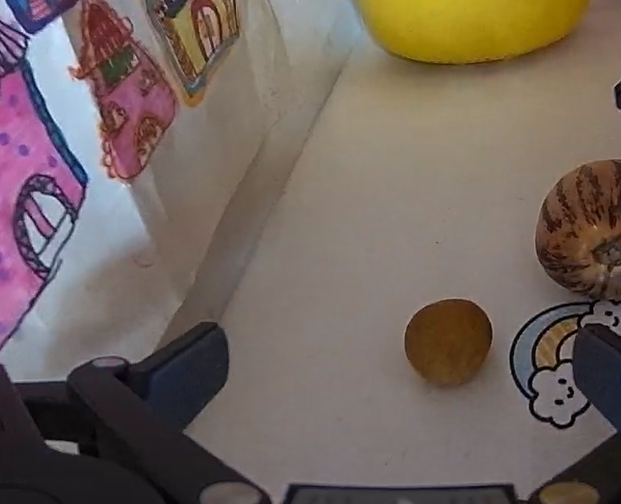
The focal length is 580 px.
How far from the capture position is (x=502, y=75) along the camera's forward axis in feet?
1.122

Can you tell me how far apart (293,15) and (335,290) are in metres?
0.202

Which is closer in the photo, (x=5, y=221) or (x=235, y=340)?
(x=5, y=221)

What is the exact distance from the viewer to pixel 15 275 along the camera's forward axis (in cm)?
13.5

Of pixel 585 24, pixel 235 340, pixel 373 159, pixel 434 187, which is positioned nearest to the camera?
pixel 235 340

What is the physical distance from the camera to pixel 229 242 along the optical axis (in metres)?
0.247

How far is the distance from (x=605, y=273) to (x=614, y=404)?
0.227 feet

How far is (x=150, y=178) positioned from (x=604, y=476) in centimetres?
16.0

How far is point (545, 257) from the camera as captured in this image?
0.587 feet

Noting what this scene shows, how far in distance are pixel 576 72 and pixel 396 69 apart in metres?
0.130

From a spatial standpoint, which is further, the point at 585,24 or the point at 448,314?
the point at 585,24

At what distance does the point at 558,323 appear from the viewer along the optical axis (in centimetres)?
18.2

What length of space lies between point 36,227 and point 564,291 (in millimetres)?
172

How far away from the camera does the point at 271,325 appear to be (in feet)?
0.733

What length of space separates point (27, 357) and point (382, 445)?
0.339 ft

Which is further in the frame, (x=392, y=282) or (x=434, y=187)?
(x=434, y=187)

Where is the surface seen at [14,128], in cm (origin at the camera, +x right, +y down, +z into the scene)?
(-7.9, -3.0, 13.5)

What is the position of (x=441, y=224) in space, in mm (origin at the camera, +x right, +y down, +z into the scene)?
(56, -12, 245)

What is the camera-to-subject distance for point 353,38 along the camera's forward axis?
445 millimetres

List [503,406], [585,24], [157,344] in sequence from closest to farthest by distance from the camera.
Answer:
[503,406] → [157,344] → [585,24]

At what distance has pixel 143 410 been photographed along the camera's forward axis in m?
0.085

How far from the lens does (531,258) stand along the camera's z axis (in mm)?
211

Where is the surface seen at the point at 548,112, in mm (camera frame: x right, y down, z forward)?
(130, -76, 292)
